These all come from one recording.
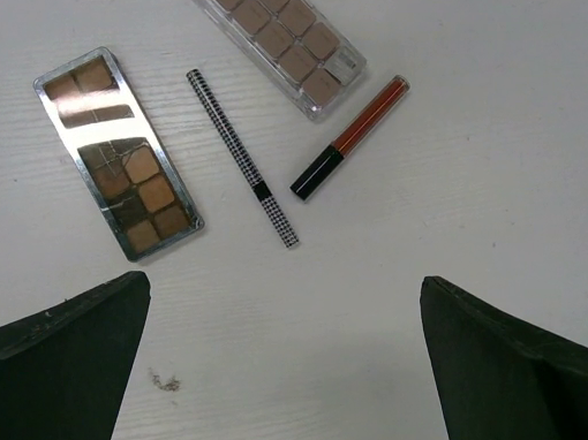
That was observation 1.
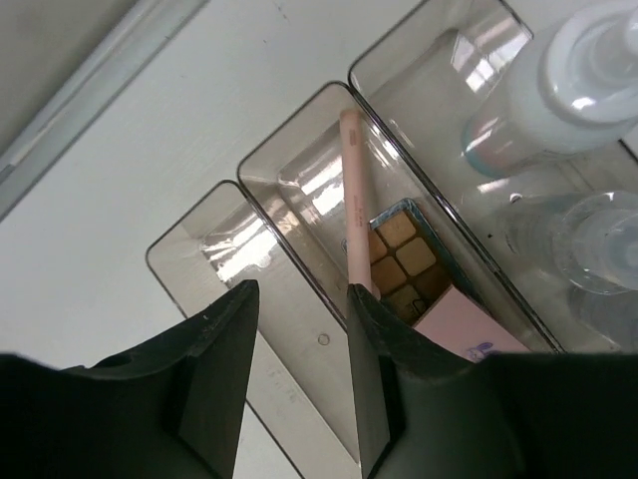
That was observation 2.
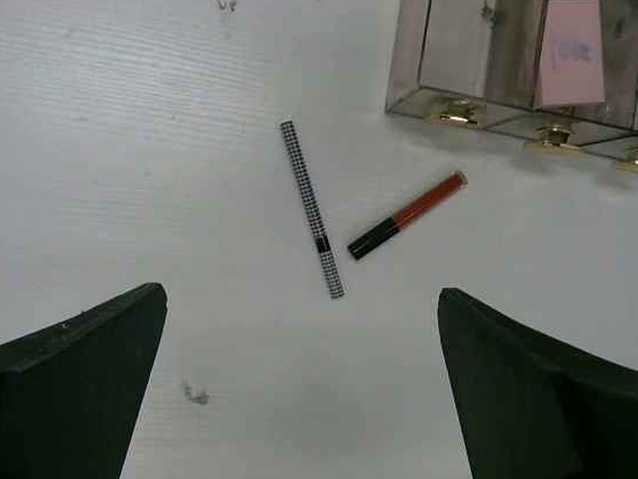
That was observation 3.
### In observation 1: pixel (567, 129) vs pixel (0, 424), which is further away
pixel (567, 129)

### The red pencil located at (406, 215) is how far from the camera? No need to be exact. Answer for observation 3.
roughly 0.33 metres

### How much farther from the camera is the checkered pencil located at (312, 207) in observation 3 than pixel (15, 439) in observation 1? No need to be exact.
0.24 metres

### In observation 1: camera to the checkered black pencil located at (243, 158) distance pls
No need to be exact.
roughly 0.29 metres

